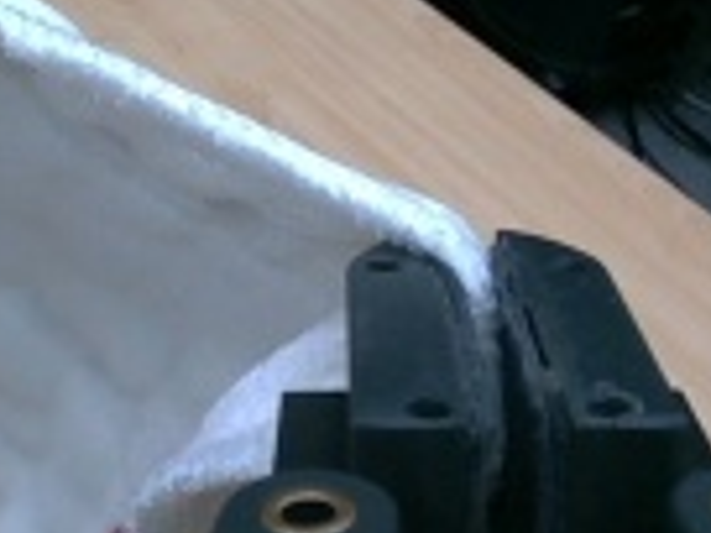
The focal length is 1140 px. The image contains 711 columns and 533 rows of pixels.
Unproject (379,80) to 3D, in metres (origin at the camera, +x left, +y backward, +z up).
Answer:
(-0.013, -0.630, 0.103)

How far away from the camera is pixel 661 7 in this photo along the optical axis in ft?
6.794

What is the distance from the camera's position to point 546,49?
1.716 m

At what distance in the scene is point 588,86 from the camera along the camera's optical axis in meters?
1.942

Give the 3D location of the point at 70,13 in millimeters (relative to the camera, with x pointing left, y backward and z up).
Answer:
(150, -601, 134)

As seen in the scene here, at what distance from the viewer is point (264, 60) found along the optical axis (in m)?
0.615

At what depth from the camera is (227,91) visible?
582 millimetres

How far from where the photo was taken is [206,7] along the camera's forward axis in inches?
25.21

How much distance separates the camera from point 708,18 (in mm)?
2051

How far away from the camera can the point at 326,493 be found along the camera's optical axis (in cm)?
7.0

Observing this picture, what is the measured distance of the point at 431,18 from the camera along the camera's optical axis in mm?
700
